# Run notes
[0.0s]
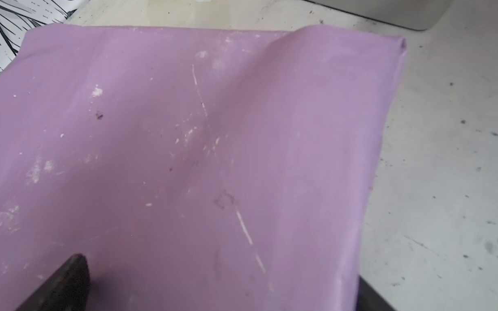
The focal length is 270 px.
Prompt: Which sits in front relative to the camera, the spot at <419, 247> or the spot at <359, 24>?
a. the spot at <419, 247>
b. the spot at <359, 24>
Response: a. the spot at <419, 247>

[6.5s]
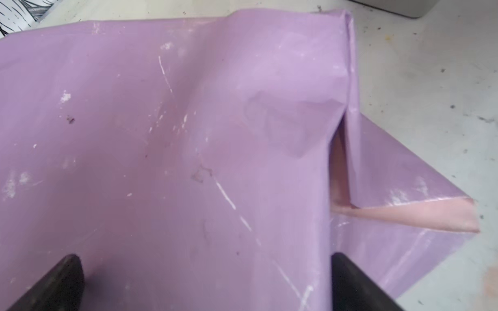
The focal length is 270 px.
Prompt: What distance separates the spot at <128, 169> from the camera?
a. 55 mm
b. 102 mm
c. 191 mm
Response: b. 102 mm

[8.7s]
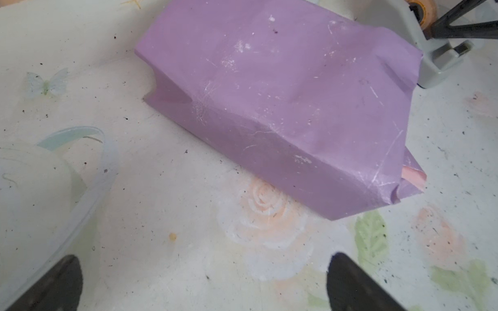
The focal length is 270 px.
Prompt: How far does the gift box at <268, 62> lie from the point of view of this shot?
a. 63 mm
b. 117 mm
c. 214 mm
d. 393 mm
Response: c. 214 mm

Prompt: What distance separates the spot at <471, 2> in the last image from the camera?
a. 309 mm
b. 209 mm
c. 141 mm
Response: a. 309 mm

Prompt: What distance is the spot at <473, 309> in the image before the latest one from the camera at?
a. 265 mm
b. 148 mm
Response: b. 148 mm

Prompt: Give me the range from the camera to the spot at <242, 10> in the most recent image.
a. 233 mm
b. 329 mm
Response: a. 233 mm

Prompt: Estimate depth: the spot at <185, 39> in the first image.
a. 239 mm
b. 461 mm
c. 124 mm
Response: c. 124 mm

